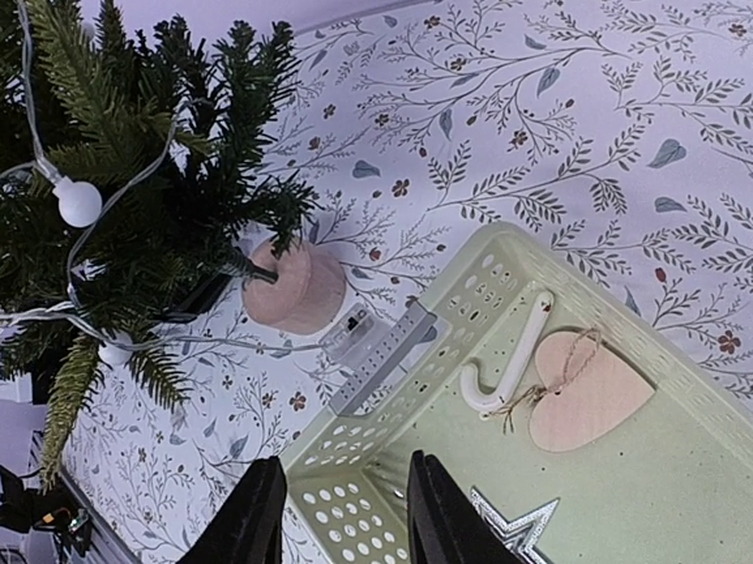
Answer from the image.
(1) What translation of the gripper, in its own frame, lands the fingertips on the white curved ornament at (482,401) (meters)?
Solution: right by 0.093 m / down by 0.115 m / forward by 0.136 m
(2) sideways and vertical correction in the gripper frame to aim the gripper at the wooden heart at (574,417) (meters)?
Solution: right by 0.142 m / down by 0.102 m
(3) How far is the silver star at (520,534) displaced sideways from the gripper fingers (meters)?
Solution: right by 0.115 m
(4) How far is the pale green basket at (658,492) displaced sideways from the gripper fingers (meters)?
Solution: right by 0.188 m
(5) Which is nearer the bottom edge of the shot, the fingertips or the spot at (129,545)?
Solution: the spot at (129,545)
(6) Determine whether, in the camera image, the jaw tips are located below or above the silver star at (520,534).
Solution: above
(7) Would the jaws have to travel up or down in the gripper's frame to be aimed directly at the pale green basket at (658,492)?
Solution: down
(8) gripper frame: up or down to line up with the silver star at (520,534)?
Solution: down
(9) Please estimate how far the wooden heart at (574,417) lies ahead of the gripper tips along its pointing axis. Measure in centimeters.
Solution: around 10.1 cm
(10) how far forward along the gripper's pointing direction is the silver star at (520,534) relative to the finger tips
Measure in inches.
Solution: around 2.5 in
